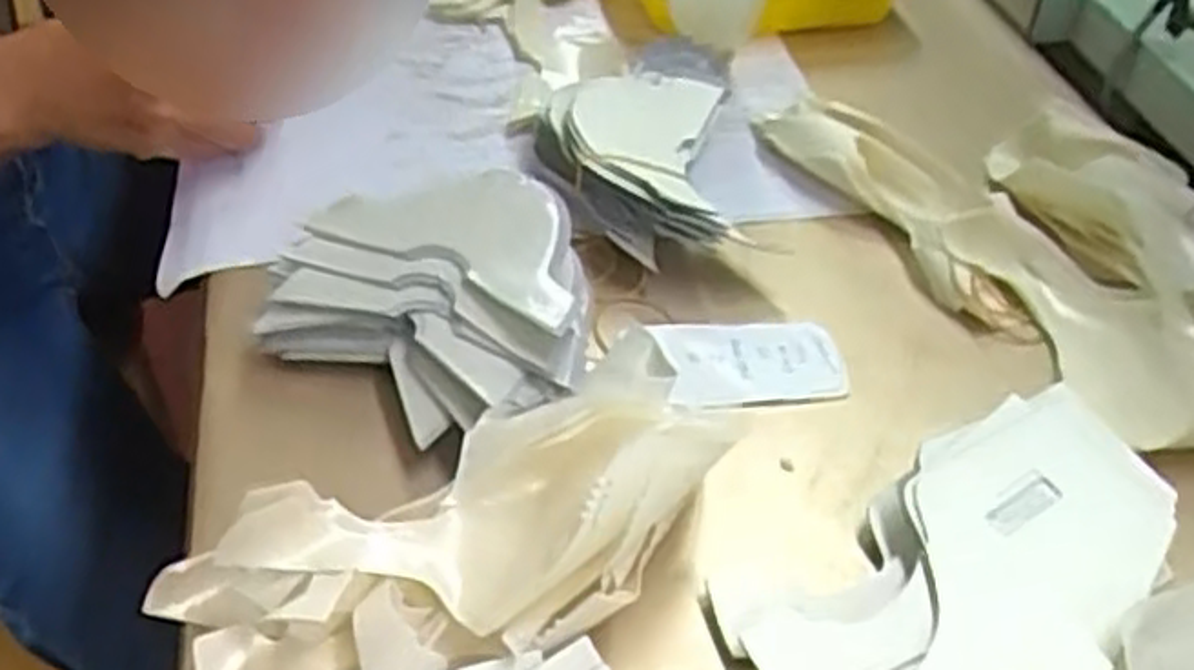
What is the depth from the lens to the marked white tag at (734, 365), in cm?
53.6
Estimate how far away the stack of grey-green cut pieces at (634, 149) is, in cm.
59.4
